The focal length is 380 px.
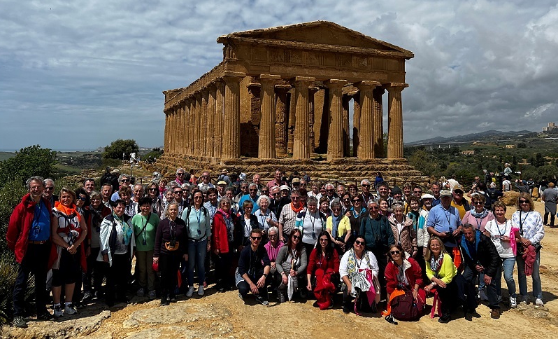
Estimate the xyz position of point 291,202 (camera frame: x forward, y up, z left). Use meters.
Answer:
(8.44, -0.73, -0.28)

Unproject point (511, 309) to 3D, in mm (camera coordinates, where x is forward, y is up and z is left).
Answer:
(7778, -2806, -4681)

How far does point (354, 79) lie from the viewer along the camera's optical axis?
24005 mm

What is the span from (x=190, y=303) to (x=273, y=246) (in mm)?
1976

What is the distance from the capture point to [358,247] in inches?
288

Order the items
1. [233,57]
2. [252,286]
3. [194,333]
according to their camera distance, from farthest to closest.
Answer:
1. [233,57]
2. [252,286]
3. [194,333]

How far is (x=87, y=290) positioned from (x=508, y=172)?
977 inches

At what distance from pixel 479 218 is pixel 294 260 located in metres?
3.97

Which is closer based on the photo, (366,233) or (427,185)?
(366,233)

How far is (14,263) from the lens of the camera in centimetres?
777

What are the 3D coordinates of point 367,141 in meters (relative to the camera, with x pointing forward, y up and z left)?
(25.10, 1.85, -5.78)

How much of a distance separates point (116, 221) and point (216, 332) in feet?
9.22

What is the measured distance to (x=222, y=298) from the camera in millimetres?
7965

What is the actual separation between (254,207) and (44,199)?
14.7 ft

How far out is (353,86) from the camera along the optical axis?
1084 inches

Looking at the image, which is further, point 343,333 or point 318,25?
point 318,25

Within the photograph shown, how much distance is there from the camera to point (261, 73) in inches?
863

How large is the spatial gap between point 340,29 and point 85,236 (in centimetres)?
2027

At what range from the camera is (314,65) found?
2303 centimetres

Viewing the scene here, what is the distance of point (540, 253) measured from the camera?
12635 mm

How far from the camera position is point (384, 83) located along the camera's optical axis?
25.0 metres

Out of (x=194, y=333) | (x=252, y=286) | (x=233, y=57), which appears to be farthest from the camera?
(x=233, y=57)
